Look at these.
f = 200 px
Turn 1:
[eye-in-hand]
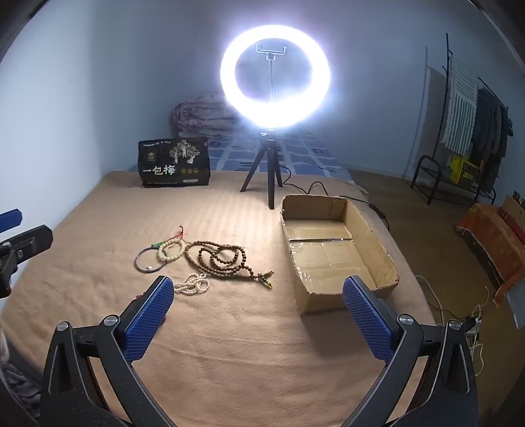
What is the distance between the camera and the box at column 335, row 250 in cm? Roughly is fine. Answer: approx. 39 centimetres
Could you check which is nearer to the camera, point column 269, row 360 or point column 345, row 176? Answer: point column 269, row 360
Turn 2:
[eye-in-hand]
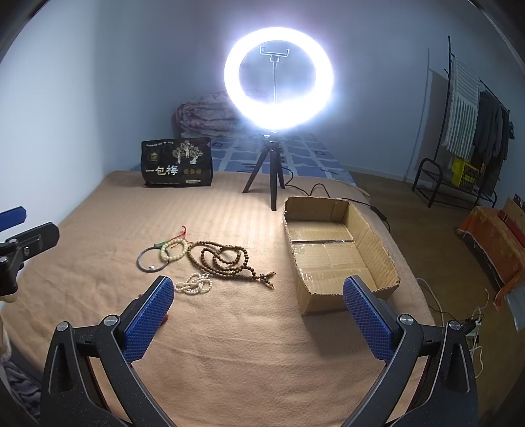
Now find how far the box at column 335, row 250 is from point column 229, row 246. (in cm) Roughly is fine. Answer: approx. 22 centimetres
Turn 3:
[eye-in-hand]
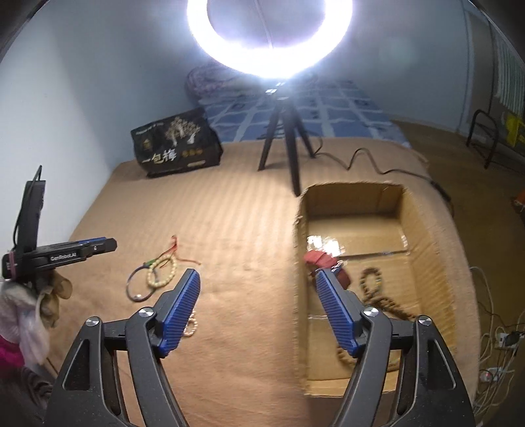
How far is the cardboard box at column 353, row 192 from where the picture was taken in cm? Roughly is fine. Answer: approx. 28 centimetres
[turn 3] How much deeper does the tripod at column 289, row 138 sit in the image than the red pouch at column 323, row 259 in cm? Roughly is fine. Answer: approx. 13 centimetres
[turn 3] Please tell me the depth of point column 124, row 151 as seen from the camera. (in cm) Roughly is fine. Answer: approx. 65 centimetres
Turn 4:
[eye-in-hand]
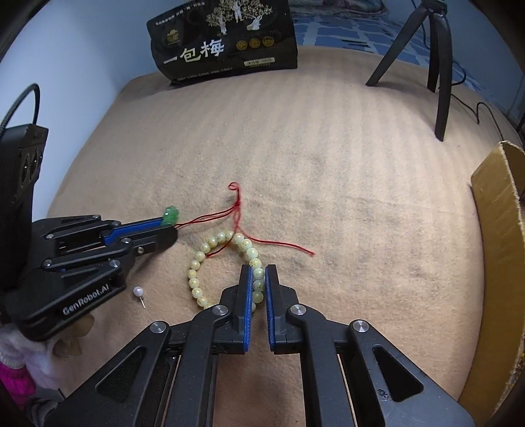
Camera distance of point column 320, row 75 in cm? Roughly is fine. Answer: approx. 22 centimetres
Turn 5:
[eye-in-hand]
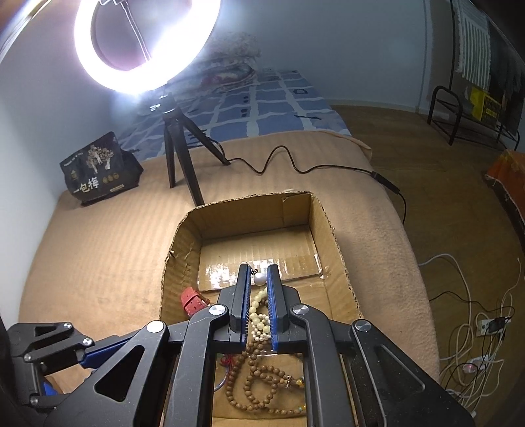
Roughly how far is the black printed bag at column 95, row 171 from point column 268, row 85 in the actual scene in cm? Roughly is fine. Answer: approx. 86 centimetres
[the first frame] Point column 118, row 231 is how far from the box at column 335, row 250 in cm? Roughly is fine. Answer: approx. 51 centimetres
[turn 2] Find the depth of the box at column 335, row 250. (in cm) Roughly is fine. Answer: approx. 40 centimetres
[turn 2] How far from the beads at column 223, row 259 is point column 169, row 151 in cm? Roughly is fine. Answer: approx. 41 centimetres
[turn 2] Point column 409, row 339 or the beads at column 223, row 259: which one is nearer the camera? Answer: point column 409, row 339
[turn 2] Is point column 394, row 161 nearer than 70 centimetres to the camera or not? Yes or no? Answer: no
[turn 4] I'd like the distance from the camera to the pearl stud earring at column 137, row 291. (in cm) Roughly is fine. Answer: approx. 14 centimetres
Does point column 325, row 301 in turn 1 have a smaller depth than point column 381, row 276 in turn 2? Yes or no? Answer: yes
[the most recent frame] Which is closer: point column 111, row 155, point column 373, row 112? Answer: point column 111, row 155
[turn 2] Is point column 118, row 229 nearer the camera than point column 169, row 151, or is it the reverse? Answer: point column 118, row 229
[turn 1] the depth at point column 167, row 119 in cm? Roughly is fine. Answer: approx. 110 centimetres
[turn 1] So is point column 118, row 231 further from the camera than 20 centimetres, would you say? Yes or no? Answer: yes
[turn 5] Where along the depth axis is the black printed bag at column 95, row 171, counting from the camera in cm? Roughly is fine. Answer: approx. 38 centimetres
